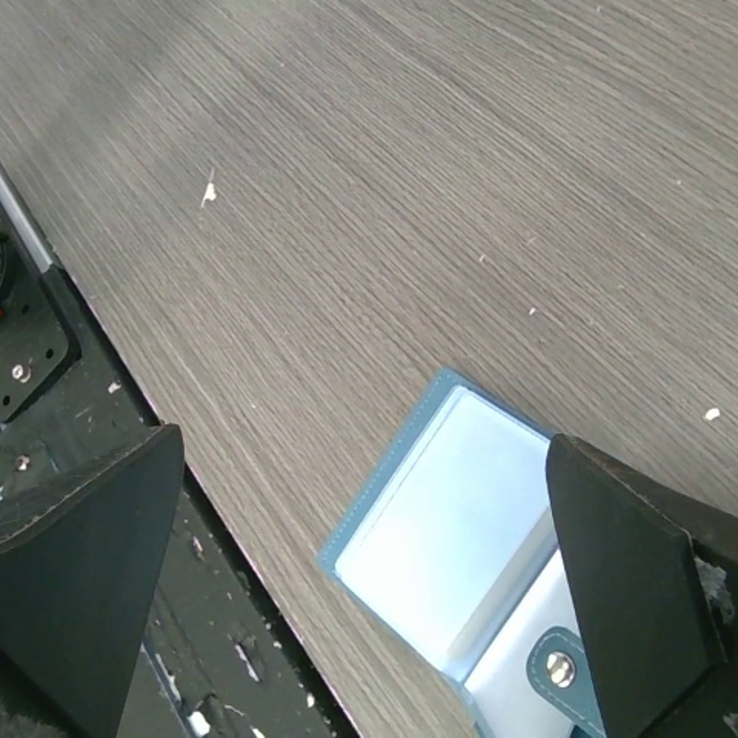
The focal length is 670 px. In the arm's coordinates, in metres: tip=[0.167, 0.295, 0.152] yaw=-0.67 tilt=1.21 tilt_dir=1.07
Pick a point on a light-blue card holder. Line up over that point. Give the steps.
Light-blue card holder: at (442, 545)
Spot straight below the gripper: (495, 500)
Error right in the picture ≈ -0.023 m
Error up in the picture ≈ -0.017 m
Picture right, in the arm's axes = (cos(yaw), sin(yaw)) = (cos(-0.67), sin(-0.67)) = (0.784, -0.621)
Picture up, in the arm's axes = (-sin(yaw), cos(yaw)) = (0.621, 0.784)
Move = error right × picture right + error up × picture up = -0.023 × (0.784, -0.621) + (-0.017) × (0.621, 0.784) = (-0.029, 0.001) m
Goal = tip + move = (0.167, 0.295) + (-0.029, 0.001) = (0.138, 0.296) m
Distance to move = √((-0.029)² + 0.001²) = 0.029 m
Lined up to begin with (within 0.02 m)? 0.029 ≥ 0.02, so no
